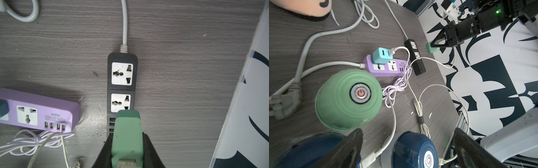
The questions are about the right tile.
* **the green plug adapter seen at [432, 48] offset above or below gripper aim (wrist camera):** 2.6 cm up
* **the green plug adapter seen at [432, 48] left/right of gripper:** Right
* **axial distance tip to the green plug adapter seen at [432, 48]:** 32.3 cm
